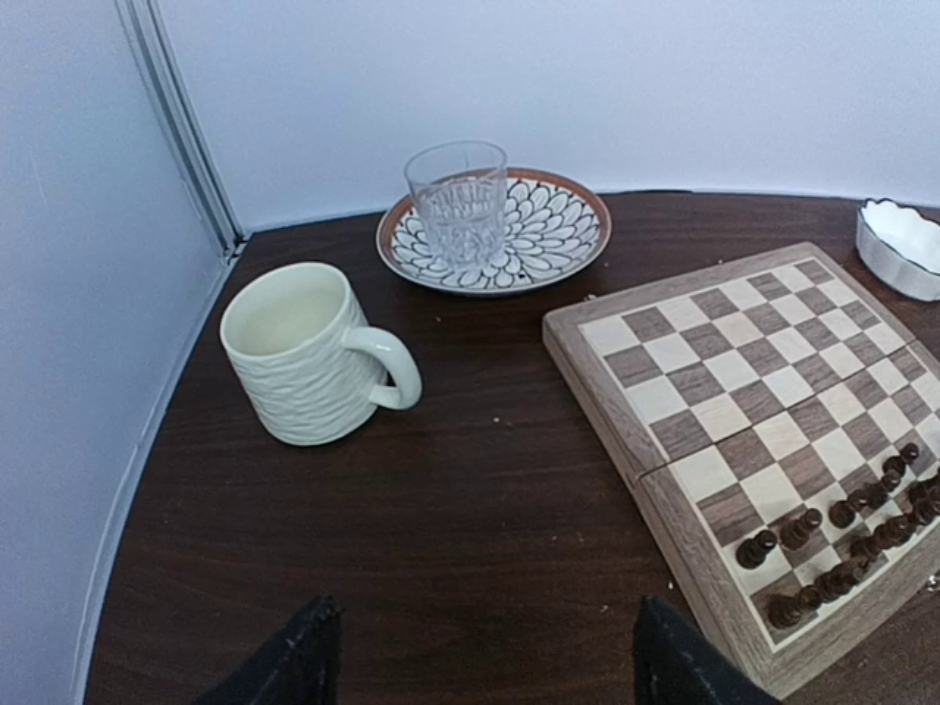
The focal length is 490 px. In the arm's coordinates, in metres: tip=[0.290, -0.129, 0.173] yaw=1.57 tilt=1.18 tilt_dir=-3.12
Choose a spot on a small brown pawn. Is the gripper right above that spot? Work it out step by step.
Small brown pawn: at (752, 551)
Going straight down, the gripper lands at: (508, 695)
Offset right in the picture ≈ 0.124 m
Offset up in the picture ≈ 0.053 m
Picture right, in the arm's axes = (cos(yaw), sin(yaw)) = (cos(1.57), sin(1.57)) = (0.001, 1.000)
Picture up, in the arm's axes = (-sin(yaw), cos(yaw)) = (-1.000, 0.001)
Move = offset right × picture right + offset up × picture up = 0.124 × (0.001, 1.000) + 0.053 × (-1.000, 0.001) = (-0.053, 0.124) m
New position = tip + move = (0.290, -0.129) + (-0.053, 0.124) = (0.237, -0.005) m
Length of the move = √((-0.053)² + 0.124²) = 0.135 m
Lined up (within 0.02 m)? 0.135 ≥ 0.02, so no
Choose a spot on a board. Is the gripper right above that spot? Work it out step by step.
Board: at (749, 389)
Going straight down, the gripper lands at: (508, 695)
Offset right in the picture ≈ 0.162 m
Offset up in the picture ≈ 0.164 m
Picture right, in the arm's axes = (cos(yaw), sin(yaw)) = (cos(1.57), sin(1.57)) = (0.001, 1.000)
Picture up, in the arm's axes = (-sin(yaw), cos(yaw)) = (-1.000, 0.001)
Move = offset right × picture right + offset up × picture up = 0.162 × (0.001, 1.000) + 0.164 × (-1.000, 0.001) = (-0.164, 0.162) m
New position = tip + move = (0.290, -0.129) + (-0.164, 0.162) = (0.126, 0.033) m
Length of the move = √((-0.164)² + 0.162²) = 0.231 m
Lined up (within 0.02 m)? 0.231 ≥ 0.02, so no
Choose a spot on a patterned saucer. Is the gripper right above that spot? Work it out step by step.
Patterned saucer: at (555, 221)
Going straight down, the gripper lands at: (508, 695)
Offset right in the picture ≈ 0.057 m
Offset up in the picture ≈ 0.390 m
Picture right, in the arm's axes = (cos(yaw), sin(yaw)) = (cos(1.57), sin(1.57)) = (0.001, 1.000)
Picture up, in the arm's axes = (-sin(yaw), cos(yaw)) = (-1.000, 0.001)
Move = offset right × picture right + offset up × picture up = 0.057 × (0.001, 1.000) + 0.390 × (-1.000, 0.001) = (-0.390, 0.057) m
New position = tip + move = (0.290, -0.129) + (-0.390, 0.057) = (-0.100, -0.072) m
Length of the move = √((-0.390)² + 0.057²) = 0.394 m
Lined up (within 0.02 m)? 0.394 ≥ 0.02, so no
